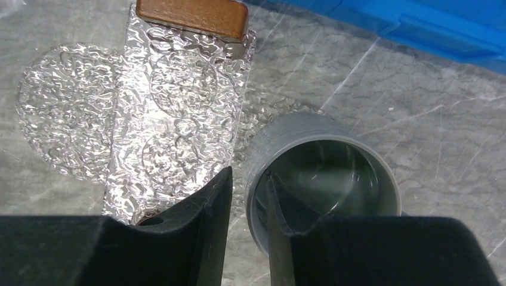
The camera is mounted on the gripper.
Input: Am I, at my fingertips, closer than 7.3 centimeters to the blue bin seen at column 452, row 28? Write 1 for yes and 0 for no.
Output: 0
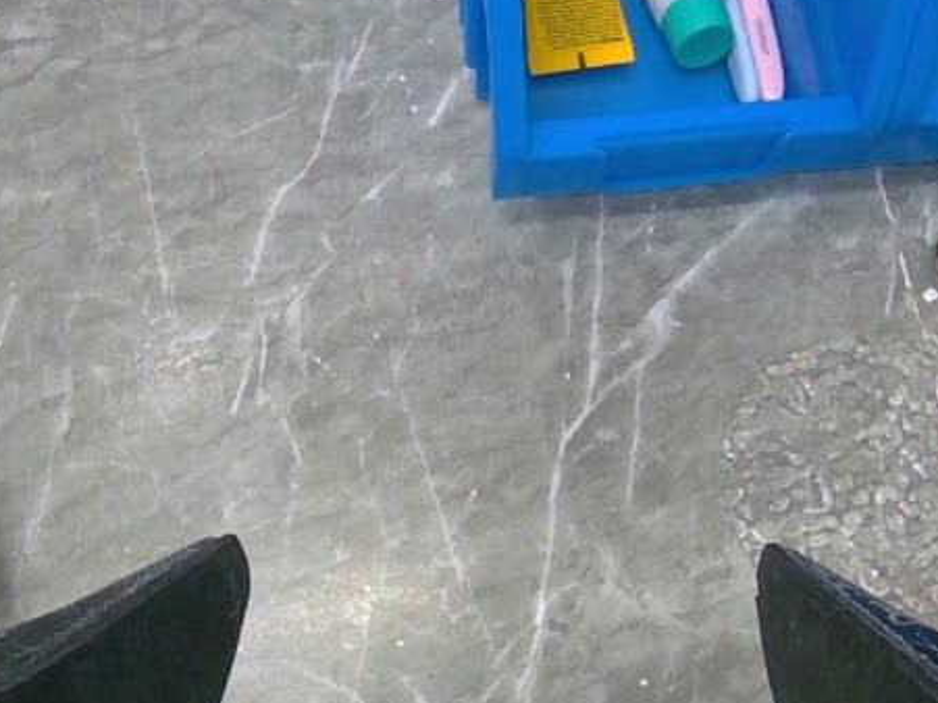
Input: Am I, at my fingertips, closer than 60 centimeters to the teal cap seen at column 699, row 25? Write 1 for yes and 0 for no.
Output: 1
